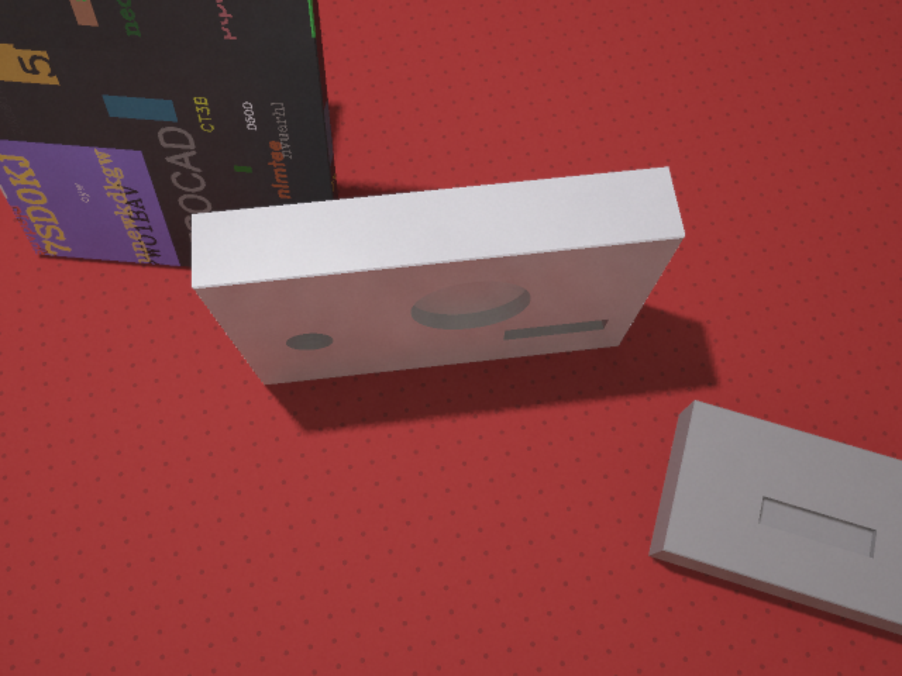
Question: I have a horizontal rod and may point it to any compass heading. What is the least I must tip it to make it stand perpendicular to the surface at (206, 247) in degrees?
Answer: 90°

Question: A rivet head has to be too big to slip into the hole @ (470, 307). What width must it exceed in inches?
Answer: 1.6 in

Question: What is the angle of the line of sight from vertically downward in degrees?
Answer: 20°

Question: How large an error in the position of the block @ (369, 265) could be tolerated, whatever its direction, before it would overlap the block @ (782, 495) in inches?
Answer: 1.5 in

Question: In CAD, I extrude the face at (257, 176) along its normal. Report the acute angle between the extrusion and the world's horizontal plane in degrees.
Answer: 18°

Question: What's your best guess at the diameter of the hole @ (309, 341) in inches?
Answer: 0.7 in

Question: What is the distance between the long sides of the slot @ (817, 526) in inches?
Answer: 0.4 in

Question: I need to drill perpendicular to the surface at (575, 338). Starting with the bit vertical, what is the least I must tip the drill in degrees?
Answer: 89°

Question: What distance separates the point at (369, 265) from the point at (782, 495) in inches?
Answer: 6.8 in

